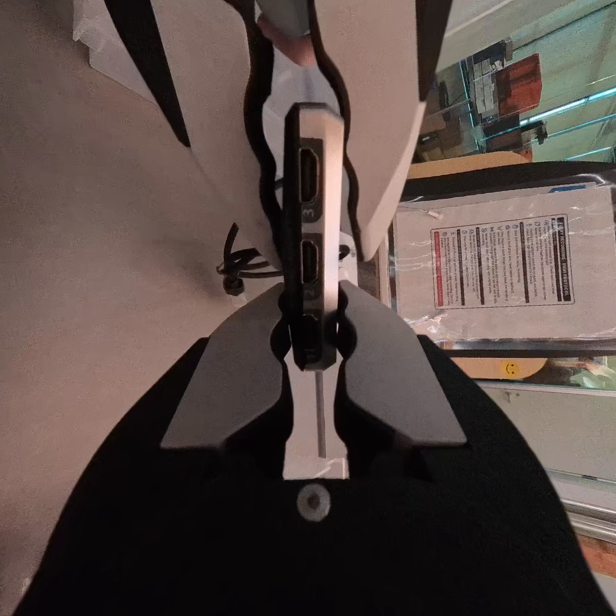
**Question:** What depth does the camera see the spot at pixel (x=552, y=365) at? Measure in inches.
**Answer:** About 145.6 inches.

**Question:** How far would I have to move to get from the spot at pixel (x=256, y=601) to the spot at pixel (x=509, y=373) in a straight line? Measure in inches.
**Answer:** About 18.8 inches.

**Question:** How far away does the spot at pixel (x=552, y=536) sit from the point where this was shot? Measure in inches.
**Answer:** About 1.9 inches.

